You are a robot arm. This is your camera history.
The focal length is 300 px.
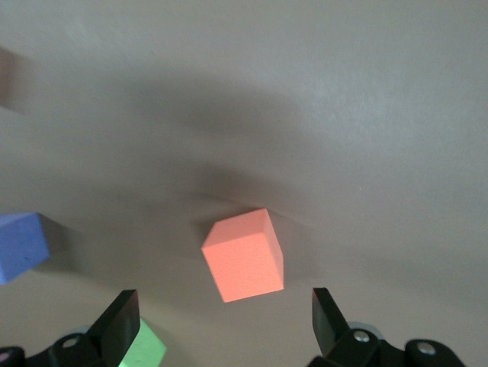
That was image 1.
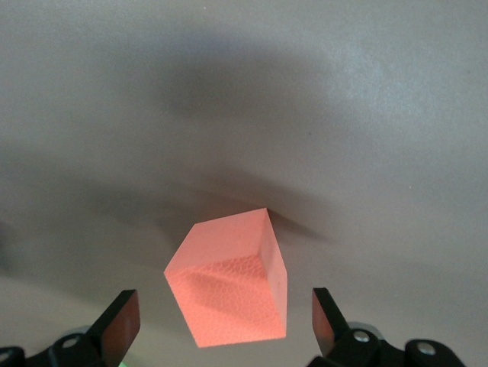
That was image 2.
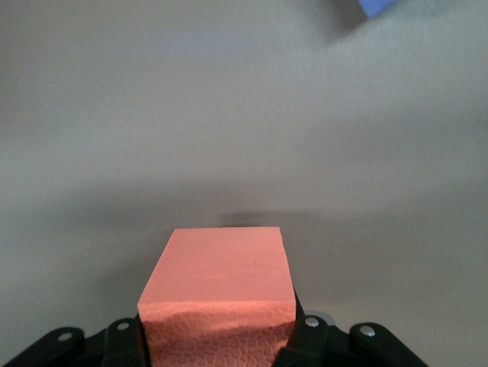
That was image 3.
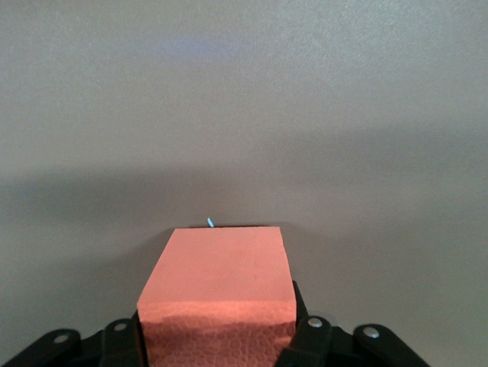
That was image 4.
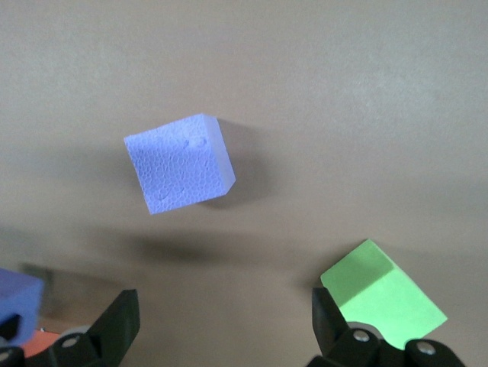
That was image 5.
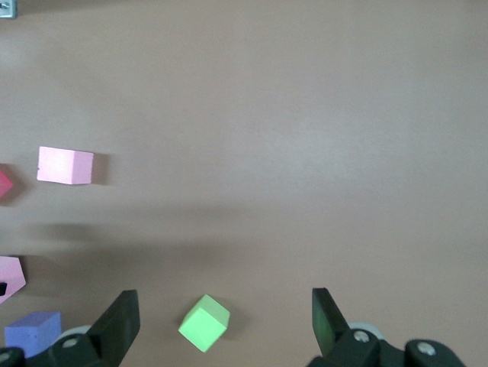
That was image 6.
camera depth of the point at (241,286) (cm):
56.0
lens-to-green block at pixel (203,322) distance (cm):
50.2
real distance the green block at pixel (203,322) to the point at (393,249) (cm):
36.7
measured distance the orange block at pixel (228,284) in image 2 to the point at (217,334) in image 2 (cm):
3.8
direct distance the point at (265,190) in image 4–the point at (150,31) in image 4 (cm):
10.4
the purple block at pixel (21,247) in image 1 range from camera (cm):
33.0
